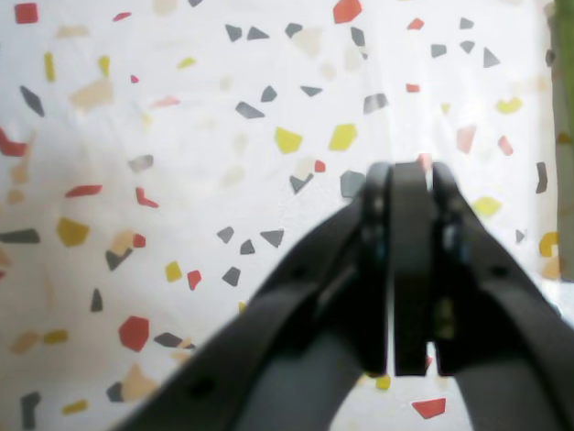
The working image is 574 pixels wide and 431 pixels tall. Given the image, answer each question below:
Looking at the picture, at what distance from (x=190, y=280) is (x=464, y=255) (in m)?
0.16

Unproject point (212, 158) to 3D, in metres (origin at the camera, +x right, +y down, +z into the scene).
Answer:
(-0.031, -0.025, 0.236)

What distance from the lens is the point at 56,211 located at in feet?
0.80

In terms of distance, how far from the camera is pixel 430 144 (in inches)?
8.79

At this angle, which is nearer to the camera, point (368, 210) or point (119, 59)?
point (368, 210)

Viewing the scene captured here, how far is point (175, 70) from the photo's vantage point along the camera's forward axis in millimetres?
242

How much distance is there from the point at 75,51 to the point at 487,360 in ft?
0.76

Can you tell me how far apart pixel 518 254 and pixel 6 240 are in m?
0.22

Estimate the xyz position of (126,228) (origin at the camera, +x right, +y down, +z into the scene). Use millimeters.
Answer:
(-67, 6, 238)

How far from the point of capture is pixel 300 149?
0.758 ft

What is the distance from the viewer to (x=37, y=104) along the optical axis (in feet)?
0.81

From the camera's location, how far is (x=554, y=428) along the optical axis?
5.5 cm

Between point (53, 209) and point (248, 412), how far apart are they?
0.662 ft

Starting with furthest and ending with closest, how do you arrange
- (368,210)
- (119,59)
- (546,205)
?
1. (119,59)
2. (546,205)
3. (368,210)

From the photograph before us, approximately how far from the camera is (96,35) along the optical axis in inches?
9.76

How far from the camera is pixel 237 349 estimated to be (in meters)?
0.07

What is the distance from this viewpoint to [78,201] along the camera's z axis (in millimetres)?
242

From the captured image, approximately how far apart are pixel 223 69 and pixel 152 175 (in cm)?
5.7

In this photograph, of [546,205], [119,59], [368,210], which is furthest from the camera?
[119,59]

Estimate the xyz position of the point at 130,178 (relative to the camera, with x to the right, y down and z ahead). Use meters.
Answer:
(-0.065, -0.016, 0.240)

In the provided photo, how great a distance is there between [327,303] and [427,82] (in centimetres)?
17.2

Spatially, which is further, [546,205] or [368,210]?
[546,205]

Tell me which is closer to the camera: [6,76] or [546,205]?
[546,205]
